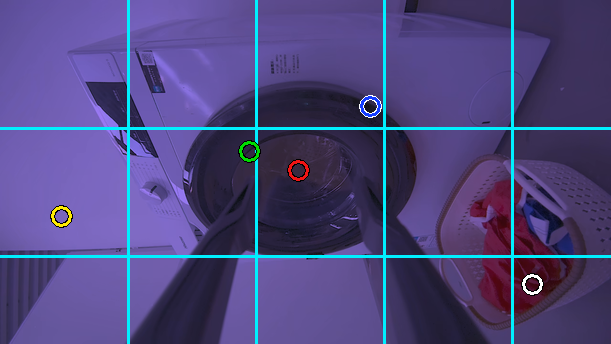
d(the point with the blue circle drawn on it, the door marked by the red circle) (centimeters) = 25
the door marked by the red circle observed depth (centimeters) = 57
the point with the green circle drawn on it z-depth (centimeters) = 46
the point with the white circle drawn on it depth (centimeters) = 38
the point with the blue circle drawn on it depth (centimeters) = 38
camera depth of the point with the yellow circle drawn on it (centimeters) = 136
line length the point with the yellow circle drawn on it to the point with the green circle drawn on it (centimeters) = 165
